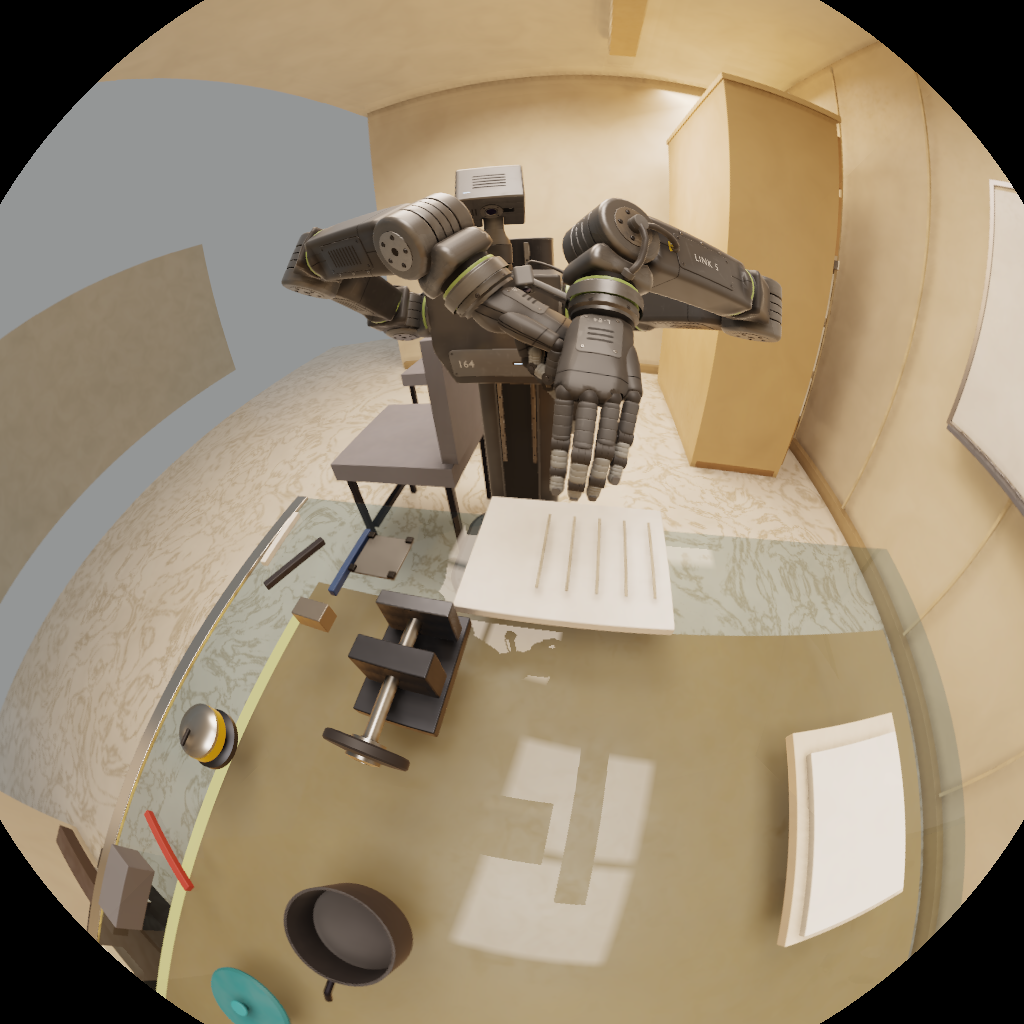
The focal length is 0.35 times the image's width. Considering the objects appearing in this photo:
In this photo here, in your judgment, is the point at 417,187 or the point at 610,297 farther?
the point at 417,187

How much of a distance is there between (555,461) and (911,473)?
78.05 inches

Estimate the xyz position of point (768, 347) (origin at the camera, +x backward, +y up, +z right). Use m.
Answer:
(-1.399, 0.852, 1.329)

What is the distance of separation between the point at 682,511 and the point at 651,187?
2.811m

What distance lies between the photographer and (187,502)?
83.21 inches

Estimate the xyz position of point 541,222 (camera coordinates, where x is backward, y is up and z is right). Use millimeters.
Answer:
(-2468, 2568, 262)

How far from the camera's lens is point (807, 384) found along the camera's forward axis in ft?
4.733

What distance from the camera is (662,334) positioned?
2740 mm

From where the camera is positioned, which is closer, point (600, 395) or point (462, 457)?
point (600, 395)

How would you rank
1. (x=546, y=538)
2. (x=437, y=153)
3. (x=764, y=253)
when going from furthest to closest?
(x=437, y=153)
(x=764, y=253)
(x=546, y=538)

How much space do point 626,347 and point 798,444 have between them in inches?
107.10

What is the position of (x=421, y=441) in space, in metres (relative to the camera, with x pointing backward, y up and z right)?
(-1.336, 0.271, -0.347)

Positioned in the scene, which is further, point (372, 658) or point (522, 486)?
point (522, 486)

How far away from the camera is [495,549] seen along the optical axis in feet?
1.674

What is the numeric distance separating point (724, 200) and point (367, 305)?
5.744 feet

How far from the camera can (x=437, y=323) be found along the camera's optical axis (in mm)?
643

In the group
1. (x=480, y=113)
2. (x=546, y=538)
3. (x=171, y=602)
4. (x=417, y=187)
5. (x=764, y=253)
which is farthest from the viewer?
(x=417, y=187)

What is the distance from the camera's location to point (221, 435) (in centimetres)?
303.4

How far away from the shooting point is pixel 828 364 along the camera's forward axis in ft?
5.178

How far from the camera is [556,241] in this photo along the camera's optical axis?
8.434ft

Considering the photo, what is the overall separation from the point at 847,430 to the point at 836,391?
0.286 meters

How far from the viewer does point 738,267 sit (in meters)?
0.287

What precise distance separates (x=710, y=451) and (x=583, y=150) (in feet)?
9.106
